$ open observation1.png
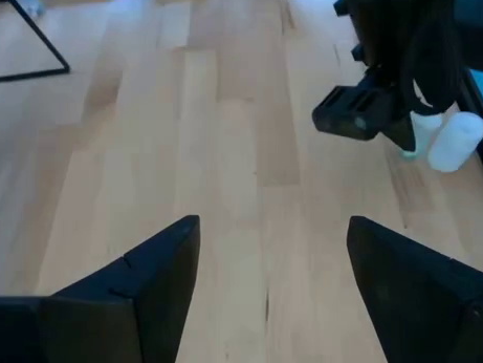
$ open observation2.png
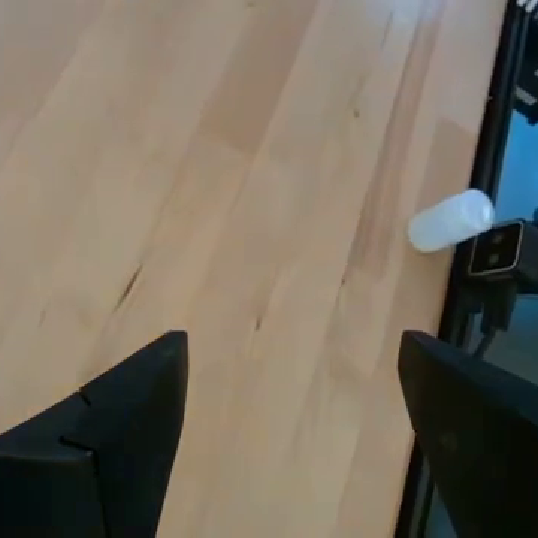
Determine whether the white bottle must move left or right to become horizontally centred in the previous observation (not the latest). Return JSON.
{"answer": "left"}
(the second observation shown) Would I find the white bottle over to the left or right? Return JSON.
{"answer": "right"}
